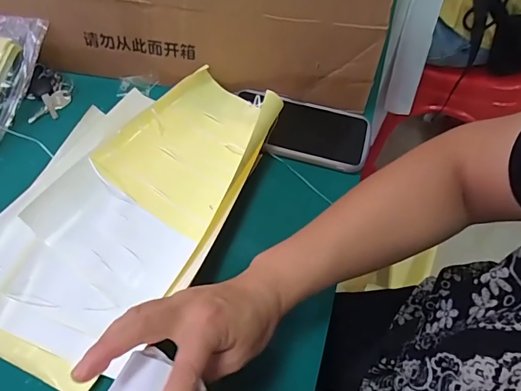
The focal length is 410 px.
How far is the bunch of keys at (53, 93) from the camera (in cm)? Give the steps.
Opposite edges: (36, 63), (36, 120)
True size ≈ 7.3 cm
Size in the image = 120 − 63 = 57 px
Distance = focal length × true size ÷ size in the image = 410 × 7.3 ÷ 57 = 52.5 cm
